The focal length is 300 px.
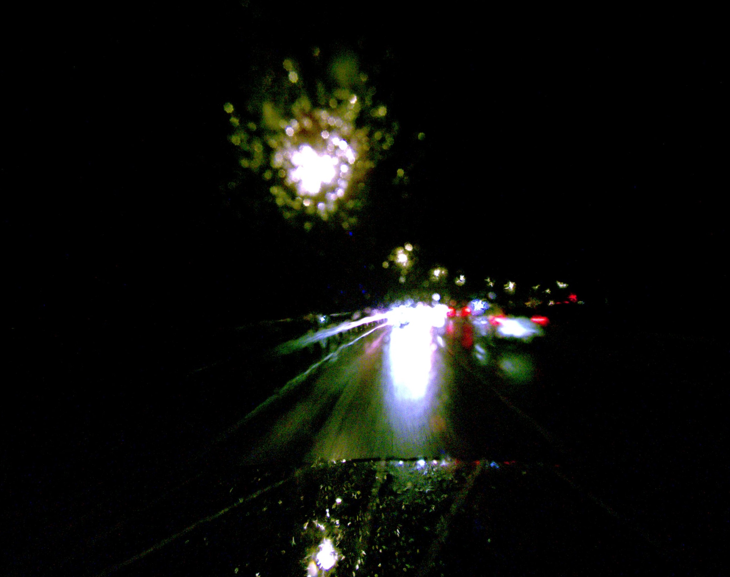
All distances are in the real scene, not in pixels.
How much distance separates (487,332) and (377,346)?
170 inches

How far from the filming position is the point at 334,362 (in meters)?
8.88

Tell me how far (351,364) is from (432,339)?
238 inches

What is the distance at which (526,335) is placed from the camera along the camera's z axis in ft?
28.4

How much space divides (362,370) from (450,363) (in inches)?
101

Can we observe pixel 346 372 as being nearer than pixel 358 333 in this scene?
Yes

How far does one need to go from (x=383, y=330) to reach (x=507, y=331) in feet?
36.6

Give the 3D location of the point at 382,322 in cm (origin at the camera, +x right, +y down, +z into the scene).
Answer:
(158, 300, 2624)

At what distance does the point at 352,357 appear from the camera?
9.70 m

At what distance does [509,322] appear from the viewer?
8.90 meters

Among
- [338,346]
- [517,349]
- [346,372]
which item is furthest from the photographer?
[338,346]

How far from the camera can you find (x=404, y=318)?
73.2 feet

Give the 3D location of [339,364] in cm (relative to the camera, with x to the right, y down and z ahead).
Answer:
(-74, 218, 849)

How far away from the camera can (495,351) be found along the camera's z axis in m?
9.63

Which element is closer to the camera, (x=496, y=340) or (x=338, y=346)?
(x=496, y=340)

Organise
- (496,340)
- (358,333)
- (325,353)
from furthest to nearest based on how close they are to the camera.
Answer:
(358,333)
(325,353)
(496,340)

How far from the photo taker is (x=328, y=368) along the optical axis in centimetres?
802

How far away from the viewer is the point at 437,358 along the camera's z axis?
29.6 feet

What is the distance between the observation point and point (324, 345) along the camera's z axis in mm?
12321

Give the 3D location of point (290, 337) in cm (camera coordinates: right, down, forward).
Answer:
(-374, 248, 1518)

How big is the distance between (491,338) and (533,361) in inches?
68.0

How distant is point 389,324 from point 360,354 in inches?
561

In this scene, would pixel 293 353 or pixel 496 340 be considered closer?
pixel 293 353
